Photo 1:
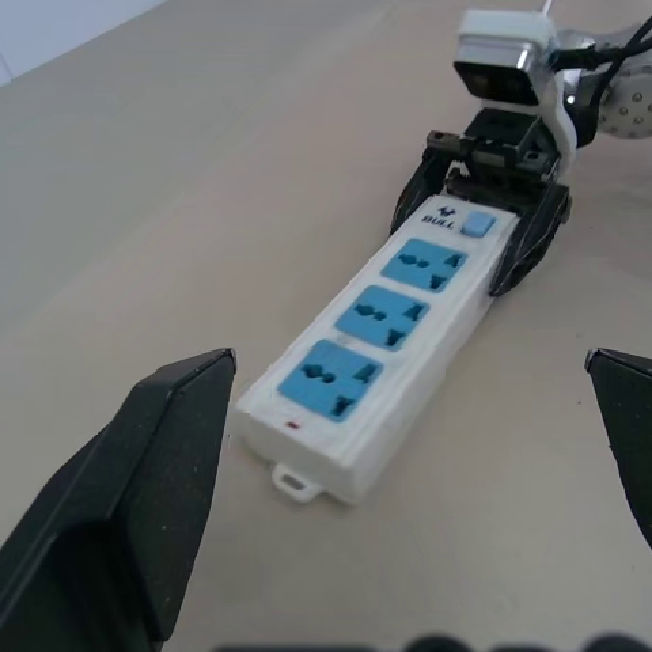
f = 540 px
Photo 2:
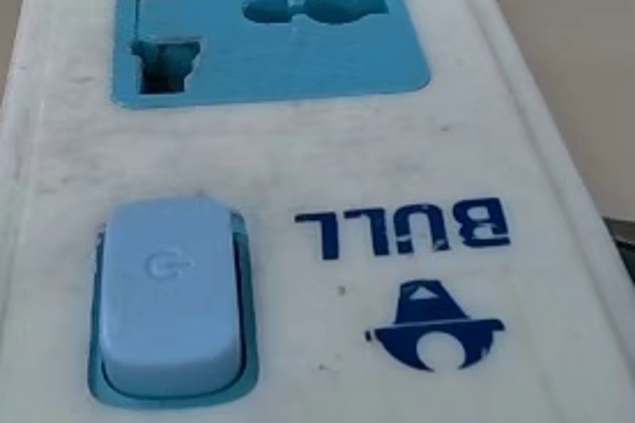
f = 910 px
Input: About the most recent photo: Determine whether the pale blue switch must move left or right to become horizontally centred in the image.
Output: right
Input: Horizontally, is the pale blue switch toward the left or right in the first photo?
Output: right
